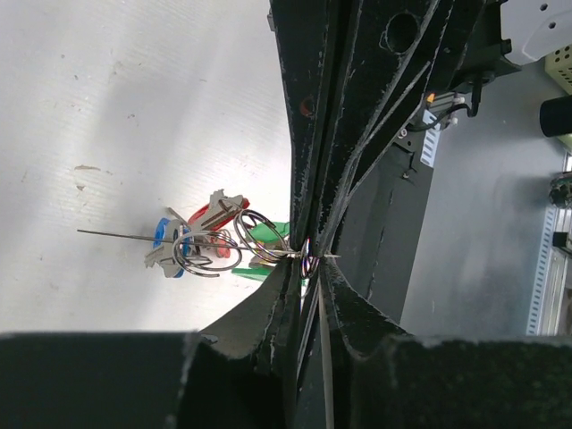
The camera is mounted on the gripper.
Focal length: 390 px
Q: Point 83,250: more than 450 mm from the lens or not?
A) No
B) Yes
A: A
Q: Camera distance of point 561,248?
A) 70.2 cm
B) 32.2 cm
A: A
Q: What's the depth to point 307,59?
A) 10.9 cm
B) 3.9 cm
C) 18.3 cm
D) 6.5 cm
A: A
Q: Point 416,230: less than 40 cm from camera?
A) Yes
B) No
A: B
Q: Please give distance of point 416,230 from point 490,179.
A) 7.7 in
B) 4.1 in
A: A
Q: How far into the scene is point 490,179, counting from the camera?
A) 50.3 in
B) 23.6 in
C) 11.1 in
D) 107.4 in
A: B
